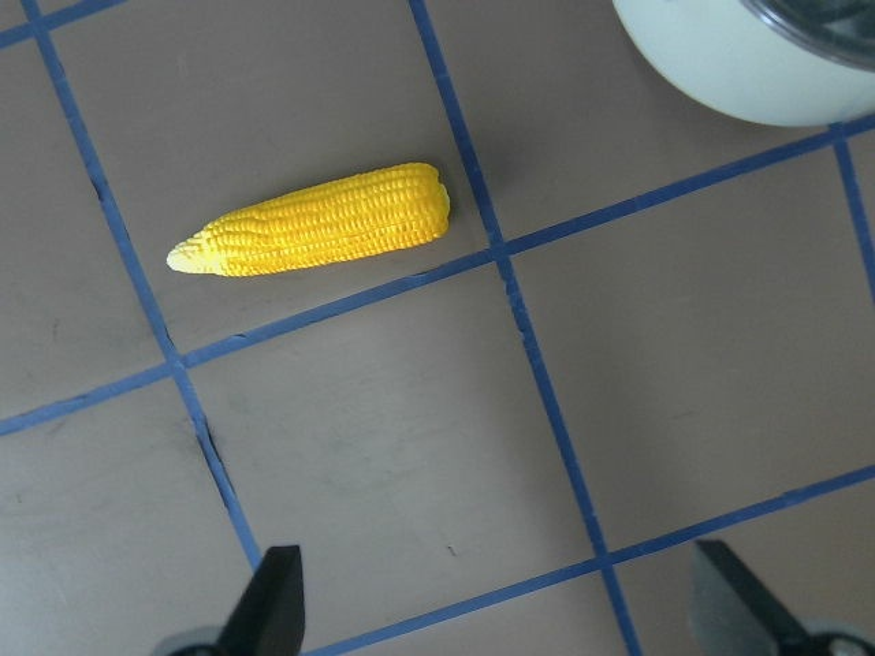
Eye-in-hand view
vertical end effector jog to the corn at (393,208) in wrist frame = 10.7 cm up
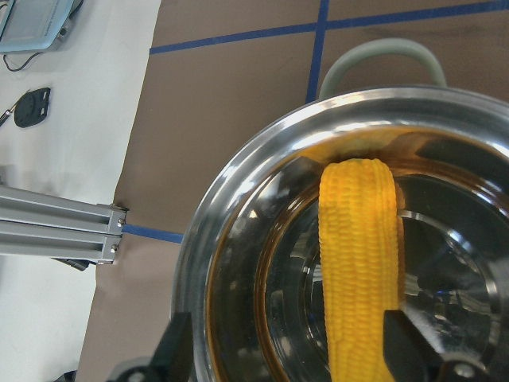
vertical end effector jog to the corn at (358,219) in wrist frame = 3.6 cm up
